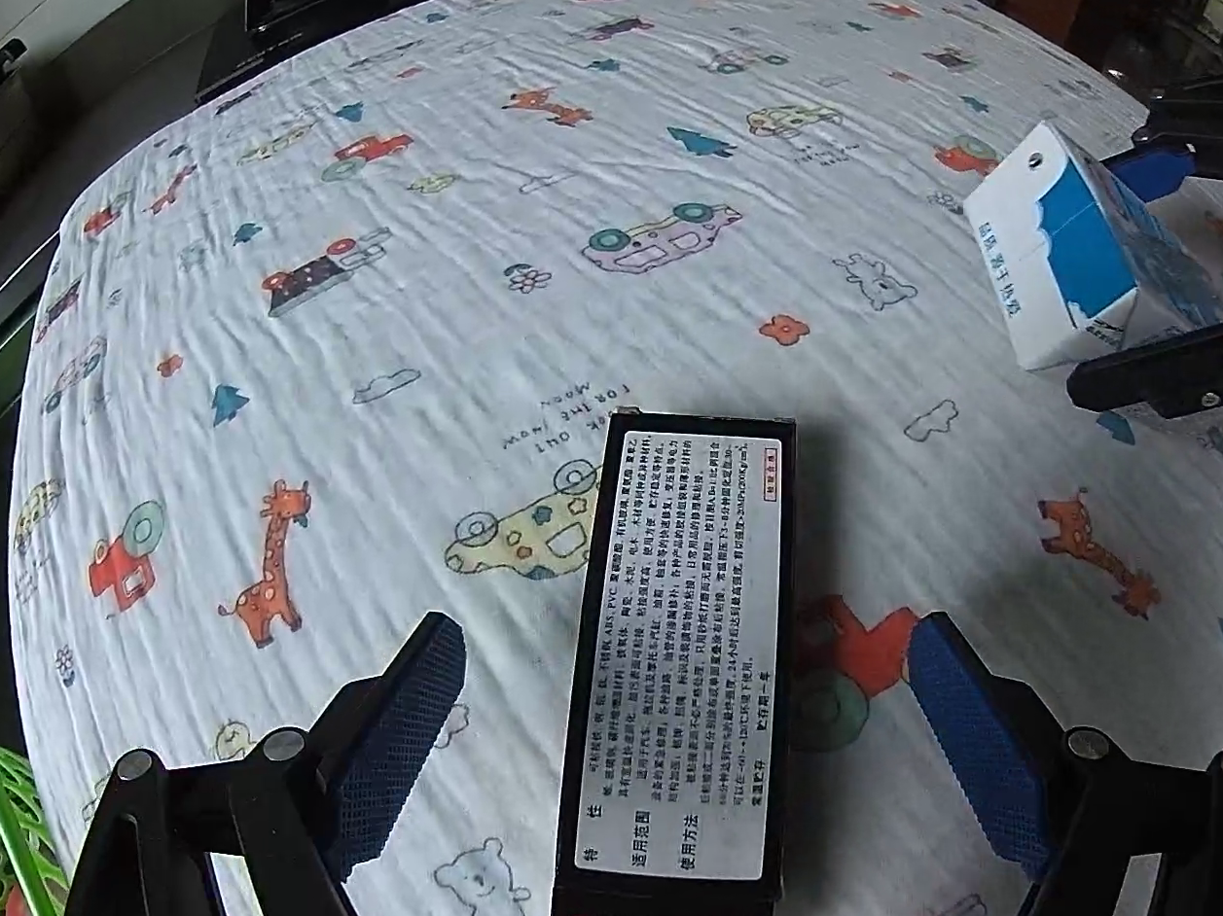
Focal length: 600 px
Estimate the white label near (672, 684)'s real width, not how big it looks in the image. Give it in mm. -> Probably around 36 mm.
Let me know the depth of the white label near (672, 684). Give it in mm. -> Roughly 113 mm.
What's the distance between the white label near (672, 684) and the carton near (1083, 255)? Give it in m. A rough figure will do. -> Somewhere around 0.14 m.
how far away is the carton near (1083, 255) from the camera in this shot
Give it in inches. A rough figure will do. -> The depth is 5 in.
